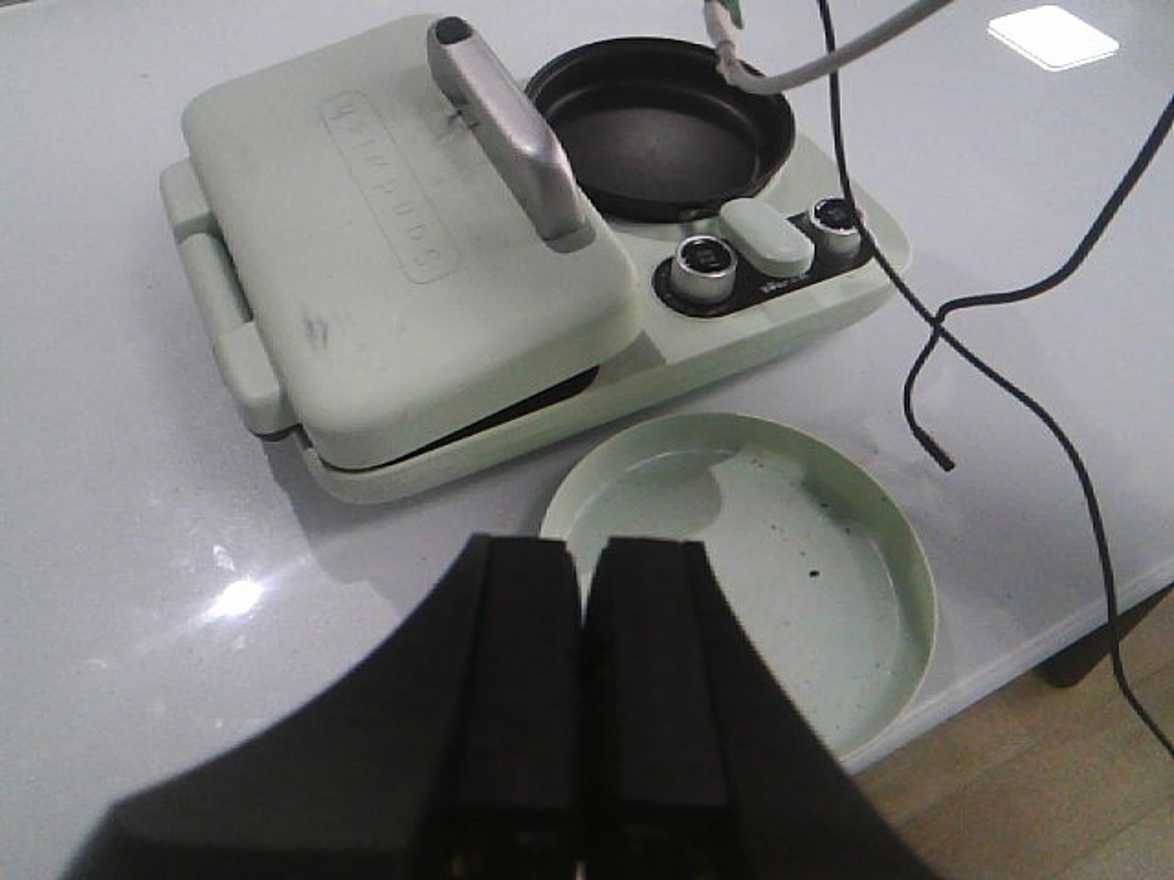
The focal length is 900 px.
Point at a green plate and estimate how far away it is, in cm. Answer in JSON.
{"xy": [820, 567], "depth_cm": 44.0}
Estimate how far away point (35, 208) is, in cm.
58.4
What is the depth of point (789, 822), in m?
0.069
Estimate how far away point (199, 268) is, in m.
0.448
